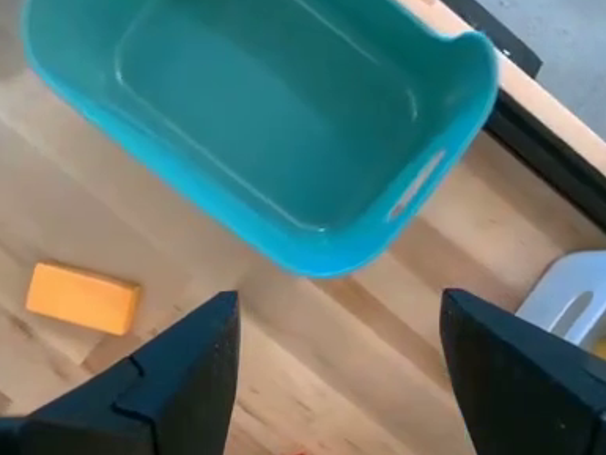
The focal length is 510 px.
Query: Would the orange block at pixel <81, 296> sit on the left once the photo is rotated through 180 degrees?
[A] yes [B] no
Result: B
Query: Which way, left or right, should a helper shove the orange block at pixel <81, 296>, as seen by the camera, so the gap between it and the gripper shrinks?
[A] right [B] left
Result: A
